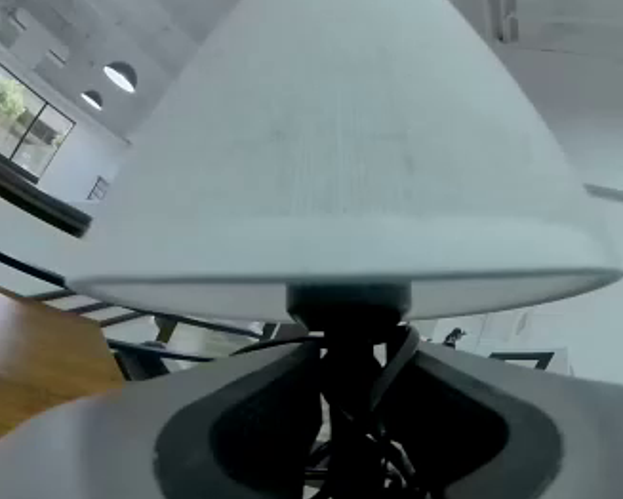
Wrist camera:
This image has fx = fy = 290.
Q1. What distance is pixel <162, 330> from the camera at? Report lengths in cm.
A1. 280.6 cm

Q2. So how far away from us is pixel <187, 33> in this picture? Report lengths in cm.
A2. 339.7 cm

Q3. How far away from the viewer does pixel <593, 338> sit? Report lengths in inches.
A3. 45.1 in

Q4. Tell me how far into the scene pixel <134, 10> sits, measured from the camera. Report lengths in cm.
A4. 315.2 cm

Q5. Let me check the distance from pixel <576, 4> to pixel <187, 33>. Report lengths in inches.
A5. 182.7 in

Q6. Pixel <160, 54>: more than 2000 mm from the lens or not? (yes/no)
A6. yes

